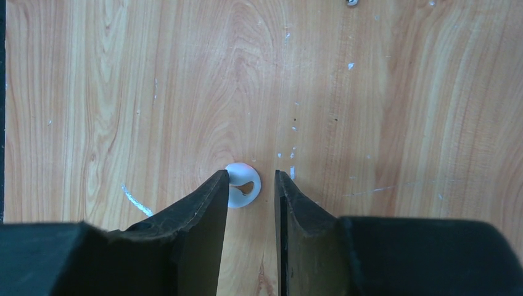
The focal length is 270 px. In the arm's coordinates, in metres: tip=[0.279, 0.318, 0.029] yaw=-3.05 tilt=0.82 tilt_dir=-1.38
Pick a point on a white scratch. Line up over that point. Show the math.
White scratch: pixel (142, 208)
Spot straight below the gripper: (251, 174)
Error right in the image ≈ -0.077 m
Error up in the image ≈ -0.024 m
Image right, in the arm's axes = (cos(yaw), sin(yaw)) = (cos(-3.05), sin(-3.05)) = (-0.996, -0.091)
Image up, in the arm's axes = (-sin(yaw), cos(yaw)) = (0.091, -0.996)
Move = error right × image right + error up × image up = -0.077 × (-0.996, -0.091) + (-0.024) × (0.091, -0.996) = (0.075, 0.031) m
Target = tip + move = (0.279, 0.318) + (0.075, 0.031) = (0.354, 0.349) m
Distance to move = √(0.075² + 0.031²) = 0.081 m
Lined up already (within 0.02 m)? 0.081 ≥ 0.02, so no
